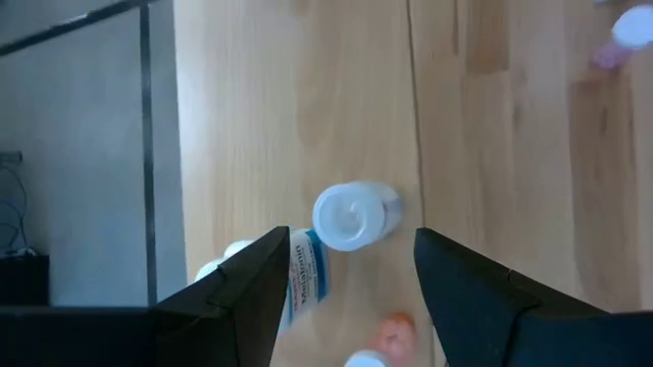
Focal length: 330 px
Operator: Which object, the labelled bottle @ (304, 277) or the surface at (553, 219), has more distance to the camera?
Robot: The surface at (553, 219) is farther.
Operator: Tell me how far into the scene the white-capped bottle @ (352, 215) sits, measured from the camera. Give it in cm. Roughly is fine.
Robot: 15 cm.
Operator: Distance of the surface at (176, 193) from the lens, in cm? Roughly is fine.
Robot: The camera is 166 cm from the surface at (176, 193).
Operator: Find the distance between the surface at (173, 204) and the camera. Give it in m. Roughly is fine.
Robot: 1.67 m from the camera.
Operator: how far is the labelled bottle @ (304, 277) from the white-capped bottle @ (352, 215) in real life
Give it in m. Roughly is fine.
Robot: Somewhere around 0.05 m.
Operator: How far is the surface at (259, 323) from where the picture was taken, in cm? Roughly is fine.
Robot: The surface at (259, 323) sits about 7 cm away.
